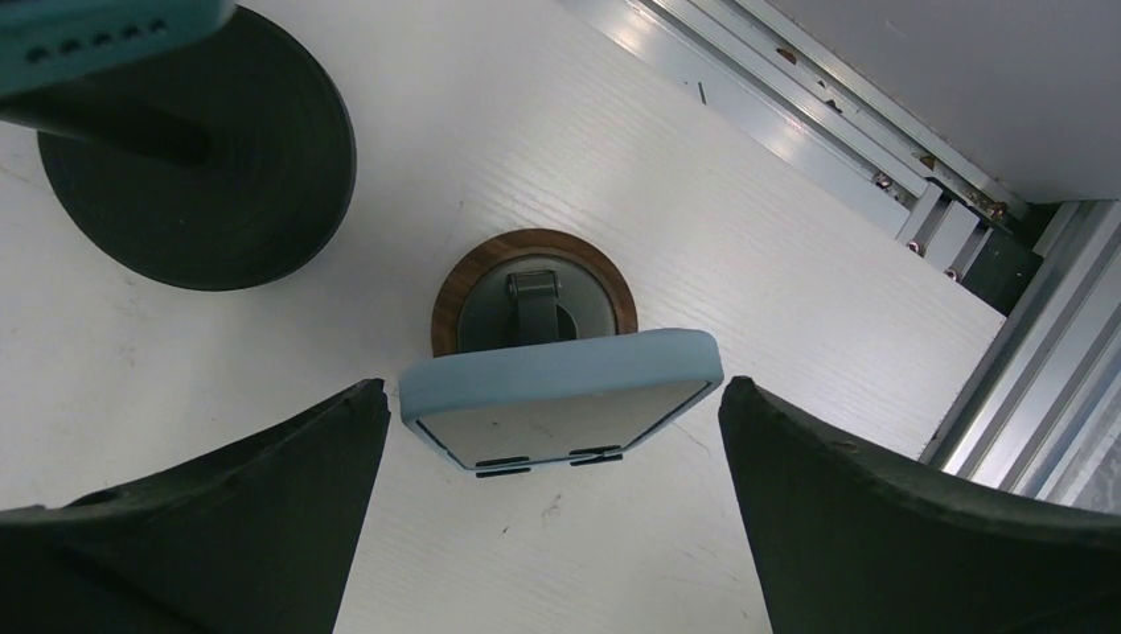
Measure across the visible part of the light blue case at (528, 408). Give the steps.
Physical span ≈ 7.3 cm
Edge pixels: (405, 423), (718, 385)
Apparent span = √((718 − 405)² + (423 − 385)²) = 315 px
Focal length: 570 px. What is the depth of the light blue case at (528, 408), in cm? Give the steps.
Depth = focal length × physical span ÷ apparent span = 570 × 7.3 ÷ 315 = 13.2 cm
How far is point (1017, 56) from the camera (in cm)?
25.1
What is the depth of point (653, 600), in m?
0.299
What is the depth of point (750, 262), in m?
0.276
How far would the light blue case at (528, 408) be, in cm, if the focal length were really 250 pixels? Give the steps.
Depth = focal length × physical span ÷ apparent span = 250 × 7.3 ÷ 315 = 5.8 cm
